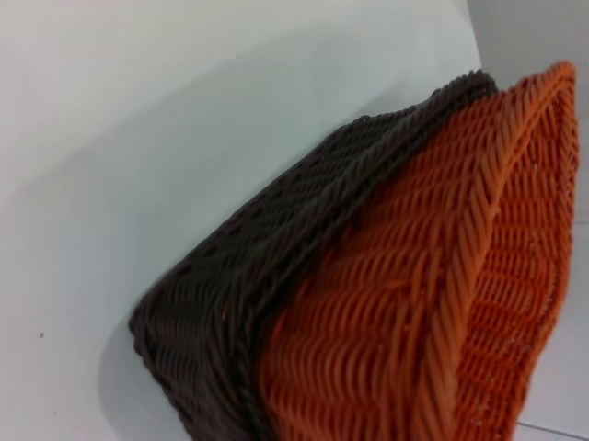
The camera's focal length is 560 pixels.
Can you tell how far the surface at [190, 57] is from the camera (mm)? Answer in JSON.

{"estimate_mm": 308}

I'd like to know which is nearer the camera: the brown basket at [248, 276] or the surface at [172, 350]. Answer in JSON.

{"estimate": "brown basket at [248, 276]"}

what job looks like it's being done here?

not clear, maybe handling baskets

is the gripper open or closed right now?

can't tell, no gripper in view

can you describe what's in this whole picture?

there's an orange woven basket and a dark, blackish woven one pressed close together, both with thick braided rims. they're on a plain white surface with a few tiny dark specks on it. the view is tilted and a bit blurry.

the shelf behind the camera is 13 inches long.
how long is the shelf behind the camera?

it's 13 inches long.

